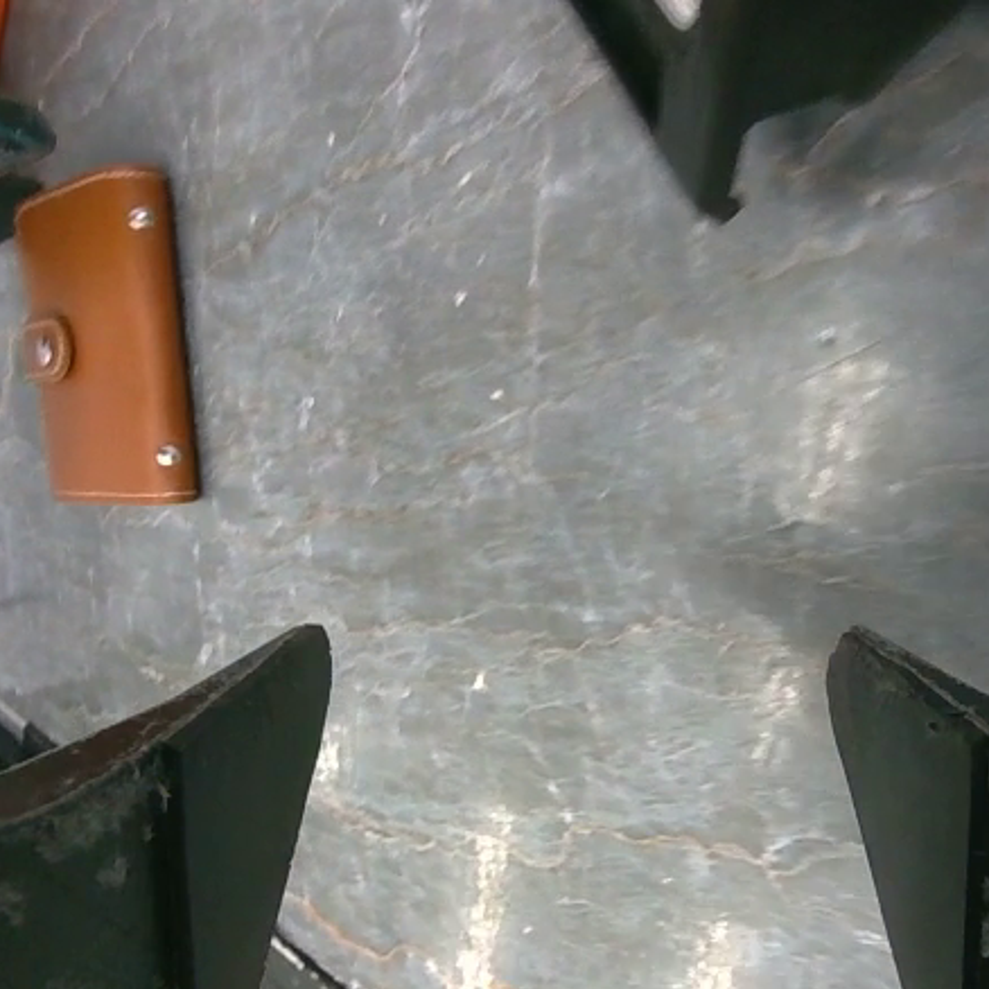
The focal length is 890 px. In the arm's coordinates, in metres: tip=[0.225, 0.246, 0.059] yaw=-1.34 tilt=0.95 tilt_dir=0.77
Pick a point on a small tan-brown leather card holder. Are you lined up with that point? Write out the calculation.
Small tan-brown leather card holder: pixel (102, 351)
Where the gripper would land if lowered straight down: (707, 606)
Error right in the picture ≈ -0.211 m
Error up in the picture ≈ 0.067 m
Picture right, in the arm's axes = (cos(yaw), sin(yaw)) = (cos(-1.34), sin(-1.34)) = (0.229, -0.973)
Picture up, in the arm's axes = (-sin(yaw), cos(yaw)) = (0.973, 0.229)
Move = error right × picture right + error up × picture up = -0.211 × (0.229, -0.973) + 0.067 × (0.973, 0.229) = (0.017, 0.221) m
Target = tip + move = (0.225, 0.246) + (0.017, 0.221) = (0.242, 0.467) m
Length of the move = √(0.017² + 0.221²) = 0.222 m
Lined up (within 0.02 m)? 0.222 ≥ 0.02, so no
